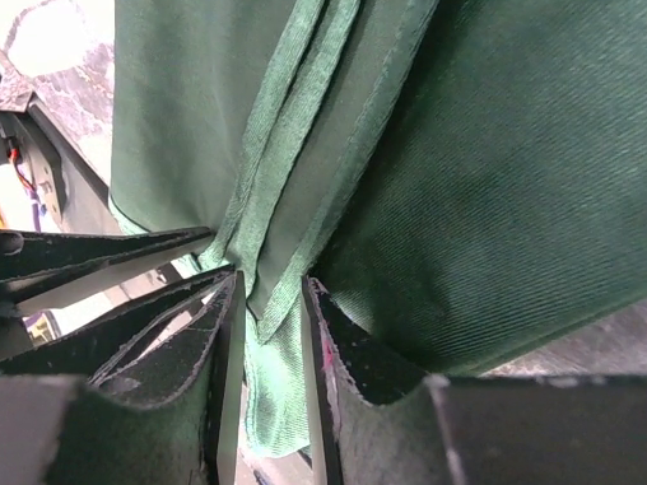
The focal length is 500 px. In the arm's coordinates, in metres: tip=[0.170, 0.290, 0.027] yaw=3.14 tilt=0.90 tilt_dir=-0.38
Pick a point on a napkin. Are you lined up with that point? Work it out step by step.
Napkin: pixel (487, 129)
Where the gripper would land if lowered straight down: (287, 280)
Error right in the picture: about 0.047 m
Error up in the picture: about 0.062 m
Picture right, in the arm's axes = (cos(yaw), sin(yaw)) = (cos(3.14), sin(3.14)) = (-1.000, 0.002)
Picture up, in the arm's axes = (-sin(yaw), cos(yaw)) = (-0.002, -1.000)
Move = error right * picture right + error up * picture up = 0.047 * (-1.000, 0.002) + 0.062 * (-0.002, -1.000) = (-0.047, -0.062) m
Target = tip + move = (0.170, 0.290) + (-0.047, -0.062) = (0.123, 0.228) m
Distance to move = sqrt((-0.047)^2 + (-0.062)^2) = 0.078 m
Lined up (within 0.02 m)? 0.078 >= 0.02, so no
